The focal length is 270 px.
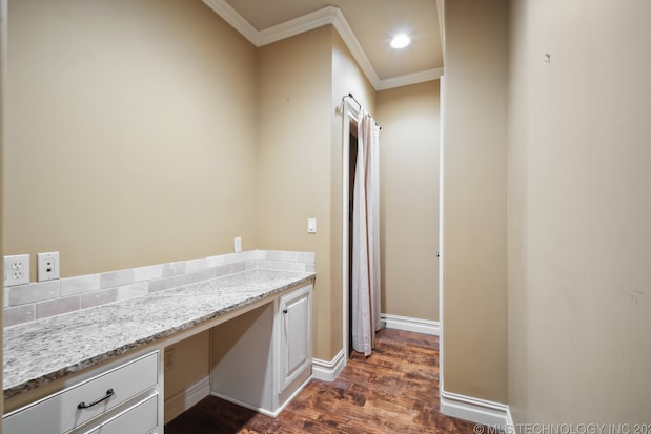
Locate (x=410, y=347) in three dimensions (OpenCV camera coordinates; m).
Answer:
(0.86, 1.32, 2.71)

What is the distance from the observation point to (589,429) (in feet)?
2.03

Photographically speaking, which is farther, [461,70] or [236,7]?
[236,7]

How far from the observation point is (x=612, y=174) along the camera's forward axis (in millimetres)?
553

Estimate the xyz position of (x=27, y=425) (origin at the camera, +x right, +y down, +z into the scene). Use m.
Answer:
(-0.81, 0.56, 0.73)

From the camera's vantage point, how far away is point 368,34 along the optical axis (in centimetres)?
242

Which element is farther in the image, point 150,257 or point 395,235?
point 395,235

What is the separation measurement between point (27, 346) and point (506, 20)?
2730mm

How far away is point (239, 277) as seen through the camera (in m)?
2.04

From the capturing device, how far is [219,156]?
6.68ft

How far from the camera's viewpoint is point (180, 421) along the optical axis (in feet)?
5.58

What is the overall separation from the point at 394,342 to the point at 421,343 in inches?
10.6

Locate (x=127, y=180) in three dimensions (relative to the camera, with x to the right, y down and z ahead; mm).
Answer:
(-1078, -200, 1477)

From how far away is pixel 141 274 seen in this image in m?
1.54

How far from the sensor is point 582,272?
26.9 inches

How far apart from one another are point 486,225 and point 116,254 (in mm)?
2096

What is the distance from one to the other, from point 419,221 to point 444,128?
151 centimetres

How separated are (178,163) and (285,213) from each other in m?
0.88

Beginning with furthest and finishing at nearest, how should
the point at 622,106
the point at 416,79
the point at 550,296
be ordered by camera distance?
1. the point at 416,79
2. the point at 550,296
3. the point at 622,106

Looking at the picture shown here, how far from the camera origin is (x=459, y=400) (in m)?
1.70

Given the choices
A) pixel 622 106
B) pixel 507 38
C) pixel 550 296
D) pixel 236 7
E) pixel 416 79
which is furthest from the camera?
pixel 416 79

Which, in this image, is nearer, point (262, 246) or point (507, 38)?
point (507, 38)

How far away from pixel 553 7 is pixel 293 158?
1.72m
